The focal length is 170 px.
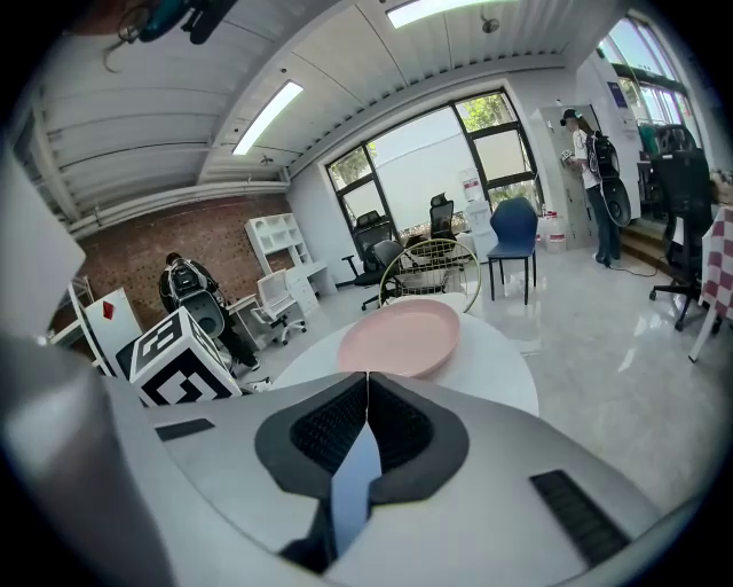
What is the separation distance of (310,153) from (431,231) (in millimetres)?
2656

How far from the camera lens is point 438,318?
35.0cm

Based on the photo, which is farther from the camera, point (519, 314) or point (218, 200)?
point (218, 200)

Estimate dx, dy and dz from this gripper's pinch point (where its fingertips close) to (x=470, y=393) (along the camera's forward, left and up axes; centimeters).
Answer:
(8.0, -13.9, -8.6)

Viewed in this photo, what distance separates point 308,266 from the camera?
10.231 ft

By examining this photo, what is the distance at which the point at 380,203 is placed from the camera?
3037 mm

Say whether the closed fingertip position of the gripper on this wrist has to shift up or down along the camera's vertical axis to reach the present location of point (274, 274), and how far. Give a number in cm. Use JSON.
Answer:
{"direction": "up", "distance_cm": 20.3}

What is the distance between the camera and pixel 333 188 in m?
3.20

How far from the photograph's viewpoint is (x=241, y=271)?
100.21 inches

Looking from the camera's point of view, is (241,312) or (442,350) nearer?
(442,350)

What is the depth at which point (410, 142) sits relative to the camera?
2361mm

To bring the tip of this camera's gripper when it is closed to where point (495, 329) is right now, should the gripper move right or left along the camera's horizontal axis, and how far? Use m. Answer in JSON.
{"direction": "right", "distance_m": 0.228}

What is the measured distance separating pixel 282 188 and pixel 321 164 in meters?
0.95

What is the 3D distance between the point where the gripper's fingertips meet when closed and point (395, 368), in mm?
201

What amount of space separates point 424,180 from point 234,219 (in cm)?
333.2

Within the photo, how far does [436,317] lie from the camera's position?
35.5 cm

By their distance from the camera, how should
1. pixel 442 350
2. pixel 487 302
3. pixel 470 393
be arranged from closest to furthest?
pixel 470 393 < pixel 442 350 < pixel 487 302

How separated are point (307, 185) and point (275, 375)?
11.084 ft

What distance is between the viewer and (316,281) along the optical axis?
3.58 meters

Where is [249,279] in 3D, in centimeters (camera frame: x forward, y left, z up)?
(264.5, 206.3, 13.4)

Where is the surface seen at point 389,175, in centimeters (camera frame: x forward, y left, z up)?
(274.2, -36.9, 195.1)

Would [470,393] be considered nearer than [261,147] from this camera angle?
Yes

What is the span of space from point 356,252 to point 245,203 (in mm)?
2363

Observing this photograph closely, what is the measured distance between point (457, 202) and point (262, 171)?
11.906ft

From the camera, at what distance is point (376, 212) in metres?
2.14

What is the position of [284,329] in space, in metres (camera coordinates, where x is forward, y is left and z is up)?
(2.167, 1.134, -0.574)

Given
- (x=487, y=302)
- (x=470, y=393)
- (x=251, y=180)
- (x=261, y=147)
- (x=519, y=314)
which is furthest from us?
(x=251, y=180)
